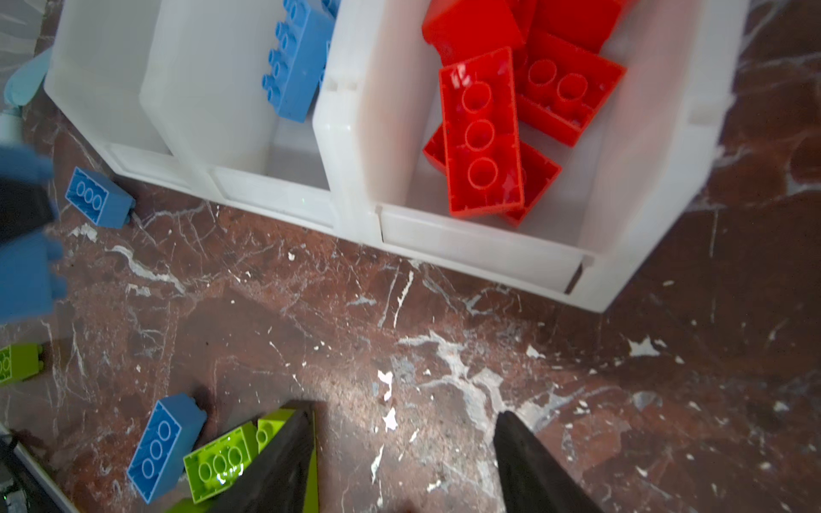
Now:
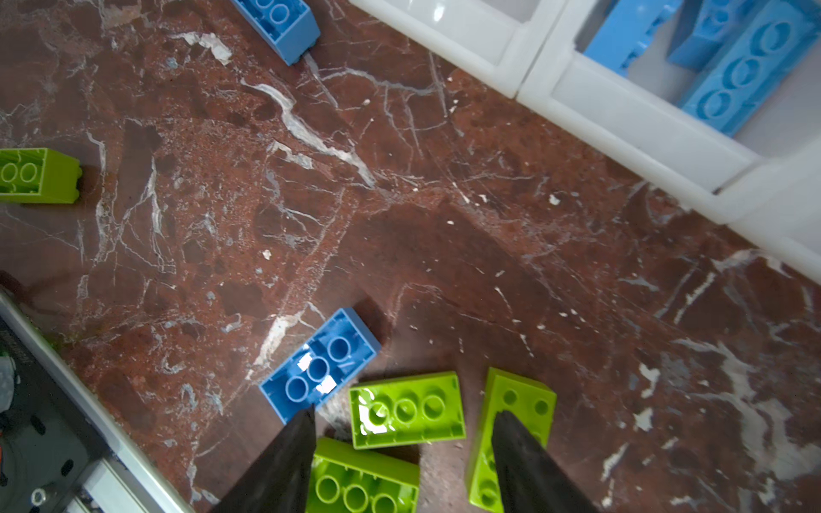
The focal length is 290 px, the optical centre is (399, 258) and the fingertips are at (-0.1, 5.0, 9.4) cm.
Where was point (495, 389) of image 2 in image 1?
[258, 431]
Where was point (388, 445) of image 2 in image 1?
[213, 494]
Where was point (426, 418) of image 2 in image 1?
[232, 466]
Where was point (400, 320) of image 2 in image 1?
[218, 390]
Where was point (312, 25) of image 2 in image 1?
[122, 196]
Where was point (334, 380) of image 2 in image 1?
[165, 455]
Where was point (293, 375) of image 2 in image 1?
[144, 458]
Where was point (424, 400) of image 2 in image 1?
[229, 452]
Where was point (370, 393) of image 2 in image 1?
[196, 457]
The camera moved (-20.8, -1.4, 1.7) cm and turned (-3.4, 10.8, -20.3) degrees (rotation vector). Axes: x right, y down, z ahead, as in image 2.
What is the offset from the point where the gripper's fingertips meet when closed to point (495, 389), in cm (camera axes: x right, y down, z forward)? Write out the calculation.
Match in image 1: (258, 431)
Lens distortion: small
Corrected for the turn = (258, 431) rotated by (3.4, -10.8, 20.3) degrees = (132, 355)
Shift in x = 132 − 495 = -363 px
Pixels from centre = 132 − 399 = -267 px
Depth = (focal length × move right − pixels from centre × move ahead) / shift = (290 × (-20.8) − (-267) × 1.7) / (-363) = (-6032 − (-453.9)) / (-363) = -5578.1 / (-363) = 15.4 cm
Right of the camera ≈ 5.1 cm
Down from the camera ≈ 6.5 cm
From the fingertips = (right, down, depth) − fingertips = (5.1, 6.5, 15.4) − (-0.1, 5.0, 9.4) = (5.2, 1.5, 6.0) cm
Would the fingertips close on that exact spot? no
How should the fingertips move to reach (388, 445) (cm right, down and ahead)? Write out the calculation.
Match in image 1: (213, 494)
Lens distortion: small
Corrected for the turn = (213, 494) rotated by (3.4, -10.8, 20.3) degrees = (52, 408)
Shift in x = 52 − 388 = -336 px
Pixels from centre = 52 − 399 = -347 px
Depth = (focal length × move right − pixels from centre × move ahead) / shift = (290 × (-20.8) − (-347) × 1.7) / (-336) = (-6032 − (-589.9)) / (-336) = -5442.1 / (-336) = 16.2 cm
Right of the camera ≈ -0.6 cm
Down from the camera ≈ 9.8 cm
From the fingertips = (right, down, depth) − fingertips = (-0.6, 9.8, 16.2) − (-0.1, 5.0, 9.4) = (-0.5, 4.8, 6.8) cm
Would the fingertips close on that exact spot? no
